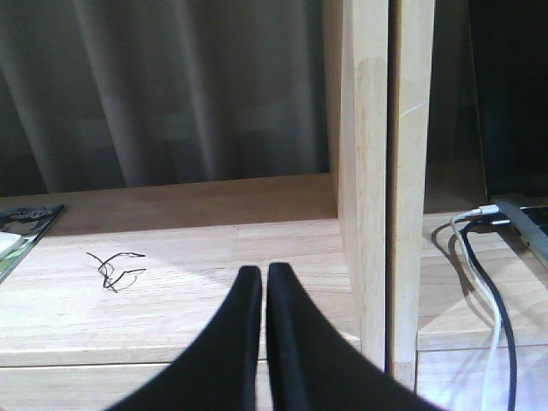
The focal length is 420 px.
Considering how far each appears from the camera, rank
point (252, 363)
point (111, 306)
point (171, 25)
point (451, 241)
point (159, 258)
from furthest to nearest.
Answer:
point (171, 25)
point (159, 258)
point (451, 241)
point (111, 306)
point (252, 363)

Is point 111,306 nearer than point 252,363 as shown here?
No

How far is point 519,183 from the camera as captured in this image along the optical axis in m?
0.45

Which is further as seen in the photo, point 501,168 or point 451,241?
point 501,168

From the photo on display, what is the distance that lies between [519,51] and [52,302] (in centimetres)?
52.8

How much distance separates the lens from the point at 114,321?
36.5cm

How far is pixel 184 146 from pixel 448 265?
425 mm

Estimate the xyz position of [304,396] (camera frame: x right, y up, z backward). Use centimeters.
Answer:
(0.6, -2.9, -6.0)

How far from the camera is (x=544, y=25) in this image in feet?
1.44

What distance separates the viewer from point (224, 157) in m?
0.67

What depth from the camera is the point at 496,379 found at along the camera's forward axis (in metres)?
0.33

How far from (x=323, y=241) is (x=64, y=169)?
1.510 feet

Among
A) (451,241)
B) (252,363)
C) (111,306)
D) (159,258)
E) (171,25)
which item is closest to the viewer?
(252,363)

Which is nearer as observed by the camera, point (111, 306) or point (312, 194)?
point (111, 306)

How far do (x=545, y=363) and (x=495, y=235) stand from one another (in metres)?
0.13

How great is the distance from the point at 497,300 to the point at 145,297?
292 mm

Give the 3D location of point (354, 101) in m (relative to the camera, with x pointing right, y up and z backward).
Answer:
(0.052, 0.050, -0.242)

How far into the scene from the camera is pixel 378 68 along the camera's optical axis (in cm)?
23.2

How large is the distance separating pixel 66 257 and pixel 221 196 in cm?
19.7

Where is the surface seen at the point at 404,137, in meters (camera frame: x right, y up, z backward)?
(0.083, 0.030, -0.249)

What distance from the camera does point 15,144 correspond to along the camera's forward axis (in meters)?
0.68

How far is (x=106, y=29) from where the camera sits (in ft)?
1.91

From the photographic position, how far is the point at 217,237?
467 millimetres
